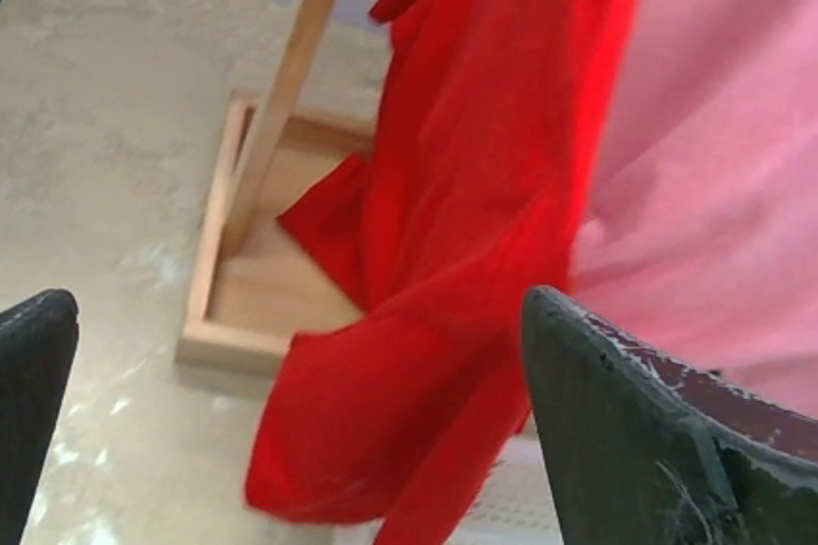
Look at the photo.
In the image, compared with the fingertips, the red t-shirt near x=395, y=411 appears lower.
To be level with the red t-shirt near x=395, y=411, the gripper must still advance 4 cm.
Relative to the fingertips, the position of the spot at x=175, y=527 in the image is lower.
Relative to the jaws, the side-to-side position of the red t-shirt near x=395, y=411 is 3 cm right.
